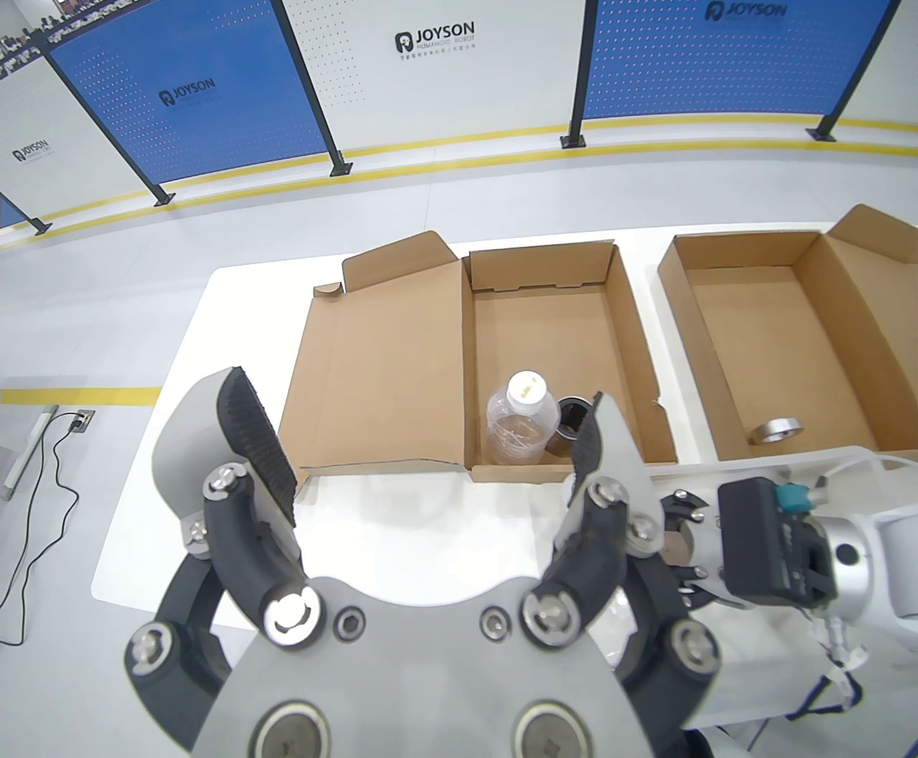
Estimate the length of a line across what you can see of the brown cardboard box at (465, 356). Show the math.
Physical span ≈ 49.1 cm
Opposite edges: (298, 355), (649, 358)
Span in the image = sqrt((649 - 298)^2 + (358 - 355)^2) = 351 px
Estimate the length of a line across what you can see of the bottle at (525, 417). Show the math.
Physical span ≈ 6.7 cm
Opposite edges: (487, 417), (559, 417)
Span in the image = 559 - 487 = 72 px
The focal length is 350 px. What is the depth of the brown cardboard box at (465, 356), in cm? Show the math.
Depth = focal length * physical span / span in the image = 350 * 49.1 / 351 = 49.0 cm
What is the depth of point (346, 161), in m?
2.285
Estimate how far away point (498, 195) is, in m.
1.895
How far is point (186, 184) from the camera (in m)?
2.478
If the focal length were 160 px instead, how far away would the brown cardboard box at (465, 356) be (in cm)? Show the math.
Depth = focal length * physical span / span in the image = 160 * 49.1 / 351 = 22.4 cm
